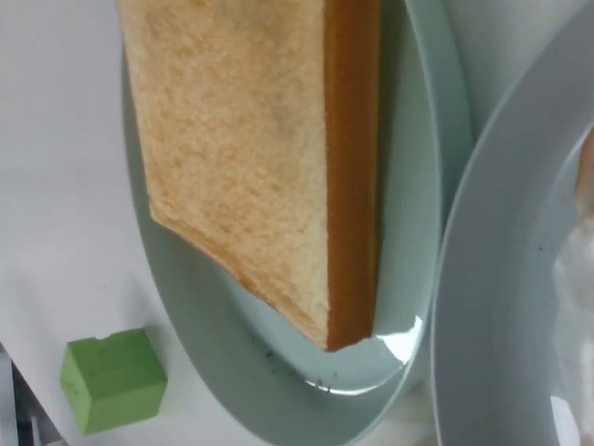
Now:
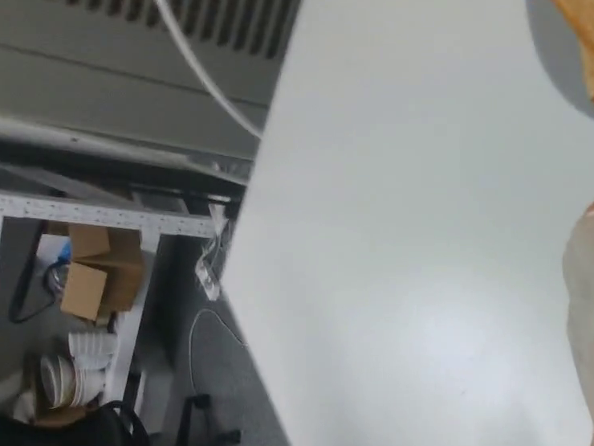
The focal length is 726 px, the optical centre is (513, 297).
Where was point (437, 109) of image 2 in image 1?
[26, 29]
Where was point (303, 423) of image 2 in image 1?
[34, 370]
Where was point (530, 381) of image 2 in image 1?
[128, 249]
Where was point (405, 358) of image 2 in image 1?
[67, 272]
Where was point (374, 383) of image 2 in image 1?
[57, 306]
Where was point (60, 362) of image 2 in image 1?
out of view
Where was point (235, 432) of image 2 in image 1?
hidden
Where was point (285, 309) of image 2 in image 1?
out of view
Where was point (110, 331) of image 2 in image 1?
out of view
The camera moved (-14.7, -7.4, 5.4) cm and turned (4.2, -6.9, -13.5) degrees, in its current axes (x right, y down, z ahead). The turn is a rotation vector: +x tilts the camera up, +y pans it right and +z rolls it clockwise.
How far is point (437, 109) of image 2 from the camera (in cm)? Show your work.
In image 1: (26, 29)
Lens distortion: small
Without the rotation = (26, 29) rotated by (-4.2, 6.9, 13.5) degrees = (215, 16)
Parallax in x = 215 - 437 = -222 px
Pixels from centre = 215 - 513 = -298 px
Depth = (focal length * move right - pixels from centre * move ahead) / parallax = (726 * (-14.7) - (-298) * 5.4) / (-222) = (-10672.2 - (-1609.2)) / (-222) = -9063 / (-222) = 40.8 cm
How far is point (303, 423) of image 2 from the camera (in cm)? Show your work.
In image 1: (34, 370)
Lens distortion: small
Without the rotation = (34, 370) rotated by (-4.2, 6.9, 13.5) degrees = (139, 320)
Parallax in x = 139 - 303 = -164 px
Pixels from centre = 139 - 513 = -374 px
Depth = (focal length * move right - pixels from centre * move ahead) / parallax = (726 * (-14.7) - (-374) * 5.4) / (-164) = (-10672.2 - (-2019.6)) / (-164) = -8652.6 / (-164) = 52.8 cm
